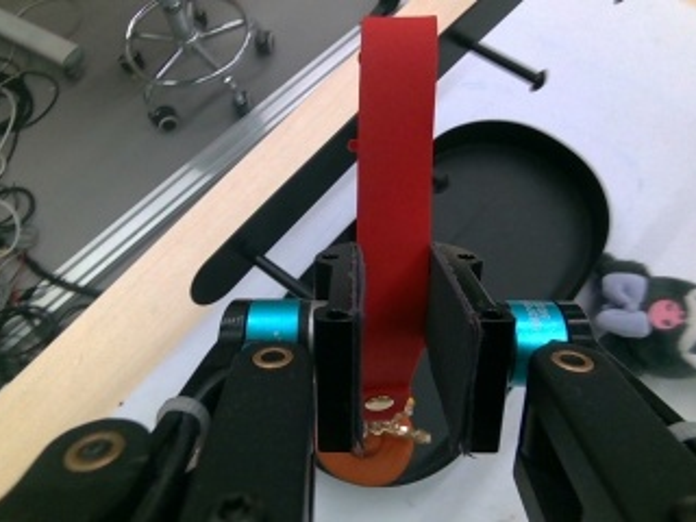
[request] The spot at (462,401) or the spot at (233,227), which one's closer?
[reply] The spot at (462,401).
[request] The spot at (68,159) closer than 190 cm to the lens? Yes or no?
[reply] Yes.
[request] is the spot at (5,46) behind the spot at (644,368) depth-wise
Yes or no?
[reply] Yes.
[request] I want to know how far the spot at (488,22) is from the camera. I need it in centimetres.
[reply] 22.1 cm.
[request] What's the distance to the spot at (481,61) from the camera position (centimetres)?
[reply] 43.8 cm.
[request] Please determine how far apart the spot at (481,61) and the spot at (68,159) are. I need it in centimetres.
[reply] 115.3 cm.
